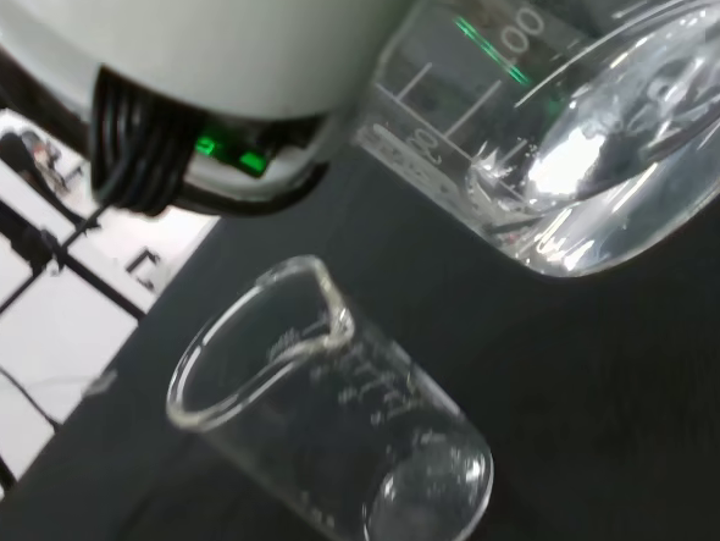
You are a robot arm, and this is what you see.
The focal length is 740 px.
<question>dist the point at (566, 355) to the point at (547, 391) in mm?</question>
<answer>17 mm</answer>
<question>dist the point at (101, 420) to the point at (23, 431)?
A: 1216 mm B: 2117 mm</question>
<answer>A</answer>
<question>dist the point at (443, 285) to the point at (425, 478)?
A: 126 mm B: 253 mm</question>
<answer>A</answer>
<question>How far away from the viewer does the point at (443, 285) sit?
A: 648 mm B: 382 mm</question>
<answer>B</answer>
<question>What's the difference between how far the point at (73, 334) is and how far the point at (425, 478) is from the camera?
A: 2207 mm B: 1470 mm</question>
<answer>B</answer>
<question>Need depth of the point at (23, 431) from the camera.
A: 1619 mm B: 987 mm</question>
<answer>A</answer>
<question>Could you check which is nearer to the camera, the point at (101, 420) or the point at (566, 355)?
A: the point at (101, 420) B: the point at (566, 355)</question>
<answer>B</answer>
